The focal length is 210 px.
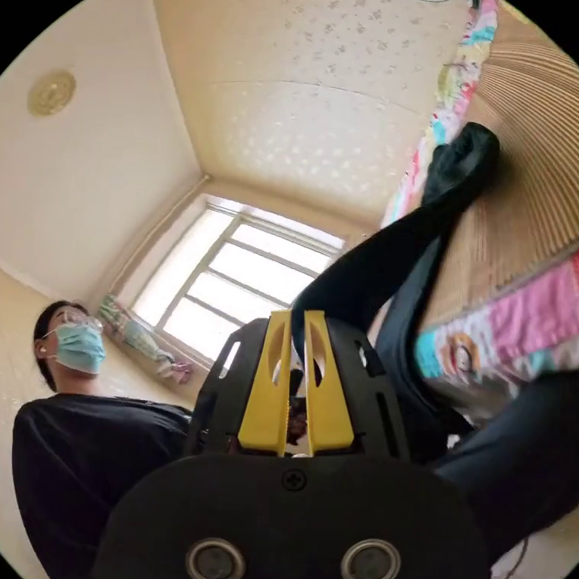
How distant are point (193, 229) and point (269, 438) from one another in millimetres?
2652

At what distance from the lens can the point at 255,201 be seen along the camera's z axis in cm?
214.7

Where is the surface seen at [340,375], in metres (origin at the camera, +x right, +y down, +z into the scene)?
(0.020, 0.033, 0.076)

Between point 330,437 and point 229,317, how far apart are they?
1.887 metres

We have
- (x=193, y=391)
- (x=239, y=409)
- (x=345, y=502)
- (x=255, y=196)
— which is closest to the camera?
(x=345, y=502)

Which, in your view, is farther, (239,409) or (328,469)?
(239,409)

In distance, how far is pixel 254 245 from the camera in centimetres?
216.4

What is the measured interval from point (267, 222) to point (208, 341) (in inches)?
52.34

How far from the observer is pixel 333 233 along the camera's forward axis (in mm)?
1912

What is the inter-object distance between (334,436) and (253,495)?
31mm

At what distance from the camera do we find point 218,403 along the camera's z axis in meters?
0.065

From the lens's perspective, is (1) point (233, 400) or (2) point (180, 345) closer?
(1) point (233, 400)

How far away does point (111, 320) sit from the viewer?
1675mm

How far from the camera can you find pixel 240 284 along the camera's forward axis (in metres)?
1.969

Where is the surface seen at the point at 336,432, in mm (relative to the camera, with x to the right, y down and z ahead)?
(15, 44, 56)

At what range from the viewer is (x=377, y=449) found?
4.9 centimetres

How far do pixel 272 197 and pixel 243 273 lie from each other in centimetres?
85.2

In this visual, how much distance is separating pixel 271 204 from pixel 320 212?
0.505 metres

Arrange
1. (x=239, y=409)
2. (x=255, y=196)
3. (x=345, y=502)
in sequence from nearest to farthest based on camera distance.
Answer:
(x=345, y=502) < (x=239, y=409) < (x=255, y=196)

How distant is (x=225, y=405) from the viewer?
0.065 metres

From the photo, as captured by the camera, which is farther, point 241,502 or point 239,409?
point 239,409

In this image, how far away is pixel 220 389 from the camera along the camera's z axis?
0.230 feet

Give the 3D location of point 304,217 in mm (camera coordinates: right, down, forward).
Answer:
(138, -688, 2008)
